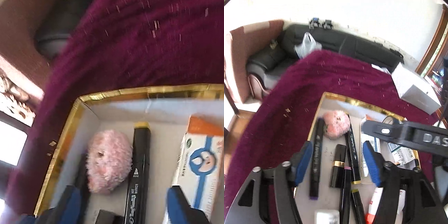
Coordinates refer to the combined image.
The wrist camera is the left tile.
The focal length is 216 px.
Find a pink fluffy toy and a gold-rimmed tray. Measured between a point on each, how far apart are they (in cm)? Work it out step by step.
Pink fluffy toy: at (110, 164), depth ≈ 17.2 cm
Gold-rimmed tray: at (202, 90), depth ≈ 14.0 cm
Difference across the image ≈ 8.5 cm
Depth difference = 17.2 - 14.0 = 3.2 cm
Distance = √(difference across the image² + depth difference²) = √(8.5² + 3.2²) = 9.1 cm
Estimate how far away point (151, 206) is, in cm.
16.3
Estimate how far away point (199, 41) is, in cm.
20.7
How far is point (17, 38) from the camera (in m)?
0.989
